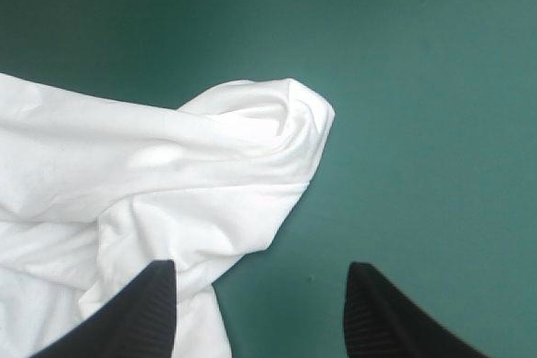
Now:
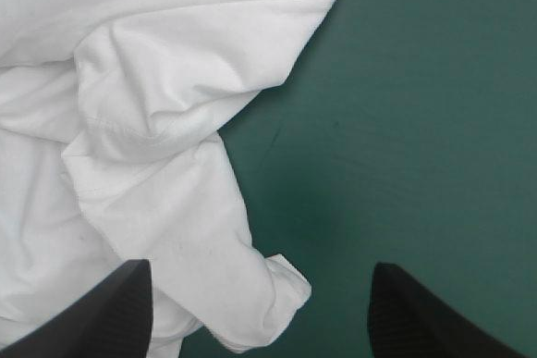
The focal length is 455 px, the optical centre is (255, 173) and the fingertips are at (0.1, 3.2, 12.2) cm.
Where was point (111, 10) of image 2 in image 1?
[132, 188]
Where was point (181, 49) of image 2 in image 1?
[186, 220]
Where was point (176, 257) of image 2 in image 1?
out of view
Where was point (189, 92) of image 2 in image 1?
[191, 255]
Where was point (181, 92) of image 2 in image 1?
[184, 255]
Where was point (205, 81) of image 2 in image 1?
[204, 247]
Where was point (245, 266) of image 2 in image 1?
out of view
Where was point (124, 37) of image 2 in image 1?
[141, 209]
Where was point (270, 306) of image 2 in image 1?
out of view
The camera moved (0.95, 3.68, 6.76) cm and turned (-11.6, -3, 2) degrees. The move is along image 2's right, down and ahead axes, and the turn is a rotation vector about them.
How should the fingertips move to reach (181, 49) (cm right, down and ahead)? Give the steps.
In image 1: (186, 220)
Lens distortion: small
Without the rotation = (186, 220) rotated by (11.6, 3, -2) degrees = (210, 130)
Disparity in y = 130 - 49 = 81 px
Pixels from centre = 130 - 173 = -43 px
Depth = (focal length × move down - pixels from centre × move ahead) / disparity = (455 × 3.68 - (-43) × 6.76) / 81 = (1674.4 - (-290.68)) / 81 = 1965.08 / 81 = 24.3 cm
Right of the camera = (x - centre x) × depth / focal length = (181 - 255) × 24.3 / 455 = -4.0 cm
Down from the camera = (y - centre y) × depth / focal length = (49 - 173) × 24.3 / 455 = -6.6 cm
Offset = (right, down, depth) - fingertips = (-4.0, -6.6, 24.3) - (0.1, 3.2, 12.2) = (-4.1, -9.8, 12.1) cm
If I closed now, would that point be between the fingertips? no
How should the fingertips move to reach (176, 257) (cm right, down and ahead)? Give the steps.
In image 1: out of view, so can't triangulate
Depth ≈ 26.5 cm
Right of the camera = (x - centre x) × depth / focal length = (176 - 255) × 26.5 / 455 = -4.6 cm
Down from the camera = (y - centre y) × depth / focal length = (257 - 173) × 26.5 / 455 = 4.9 cm
Offset = (right, down, depth) - fingertips = (-4.6, 4.9, 26.5) - (0.1, 3.2, 12.2) = (-4.7, 1.7, 14.3) cm
If I closed now, would that point be between the fingertips? no
